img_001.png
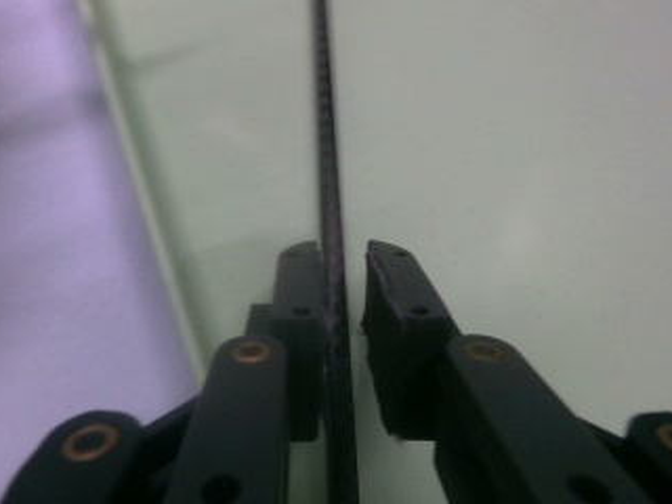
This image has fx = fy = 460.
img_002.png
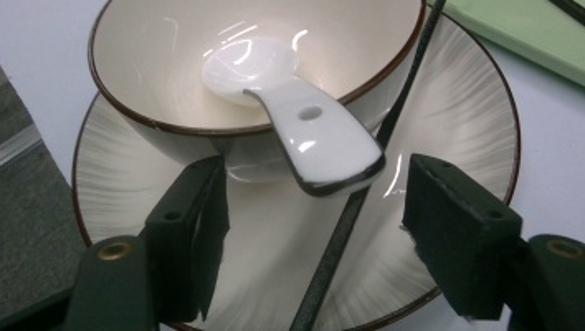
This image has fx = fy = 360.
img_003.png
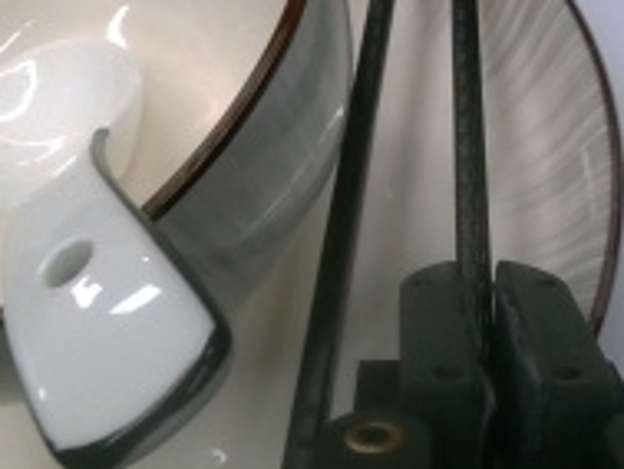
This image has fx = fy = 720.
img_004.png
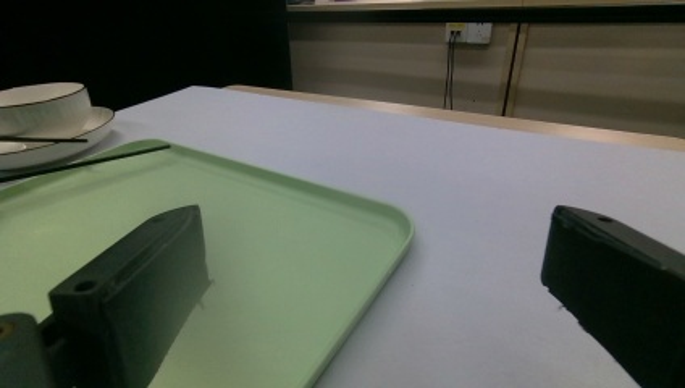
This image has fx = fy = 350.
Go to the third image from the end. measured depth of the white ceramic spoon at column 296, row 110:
83 mm
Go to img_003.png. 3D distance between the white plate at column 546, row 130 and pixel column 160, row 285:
94 mm
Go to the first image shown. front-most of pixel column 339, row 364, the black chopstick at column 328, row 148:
pixel column 339, row 364
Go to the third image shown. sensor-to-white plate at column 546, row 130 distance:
135 mm
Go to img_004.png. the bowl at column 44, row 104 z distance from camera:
398 mm
